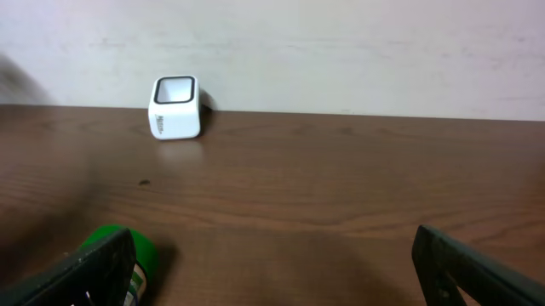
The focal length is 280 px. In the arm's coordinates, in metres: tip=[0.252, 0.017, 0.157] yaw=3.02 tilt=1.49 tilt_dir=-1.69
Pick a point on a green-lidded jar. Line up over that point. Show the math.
Green-lidded jar: pixel (146, 264)
Spot straight below the gripper: below the picture
Gap right in the picture ≈ -0.113 m
Gap up in the picture ≈ 0.095 m
Picture right, in the arm's axes = (cos(yaw), sin(yaw)) = (cos(3.02), sin(3.02)) = (-0.993, 0.121)
Picture up, in the arm's axes = (-sin(yaw), cos(yaw)) = (-0.121, -0.993)
Move = gap right × picture right + gap up × picture up = -0.113 × (-0.993, 0.121) + 0.095 × (-0.121, -0.993) = (0.101, -0.108) m
New position = tip + move = (0.252, 0.017) + (0.101, -0.108) = (0.353, -0.091) m
Length of the move = √(0.101² + (-0.108)²) = 0.148 m
Lined up already (within 0.02 m)? 0.148 ≥ 0.02, so no
